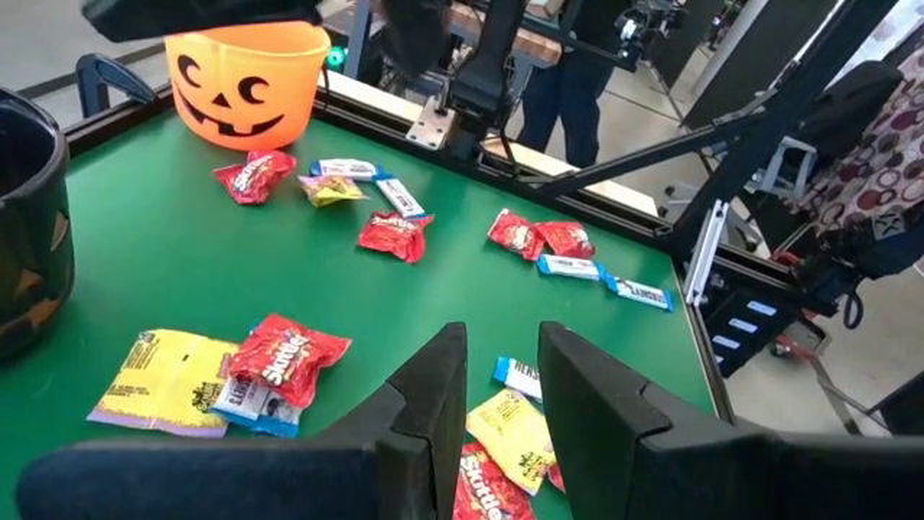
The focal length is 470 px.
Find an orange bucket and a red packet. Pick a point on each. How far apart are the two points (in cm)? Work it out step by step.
Orange bucket: at (246, 67), depth ~ 47.9 cm
Red packet: at (249, 179), depth ~ 50.1 cm
Difference in the image plane ~ 11.3 cm
Depth difference = 50.1 - 47.9 = 2.2 cm
Straight-line distance = sqrt(difference in the image plane**2 + depth difference**2) = sqrt(11.3**2 + 2.2**2) = 11.5 cm
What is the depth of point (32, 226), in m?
0.264
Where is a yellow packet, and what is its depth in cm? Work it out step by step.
Location: (506, 423)
Edges: (487, 402), (546, 470)
Span in pixels = sqrt((546 - 487)**2 + (470 - 402)**2) = 90 px
Physical span ~ 7.2 cm
Distance = focal length * physical span / span in pixels = 470 * 7.2 / 90 = 37.6 cm
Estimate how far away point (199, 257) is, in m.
0.427
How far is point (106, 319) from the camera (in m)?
0.354
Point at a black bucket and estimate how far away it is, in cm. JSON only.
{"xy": [36, 246], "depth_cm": 27.6}
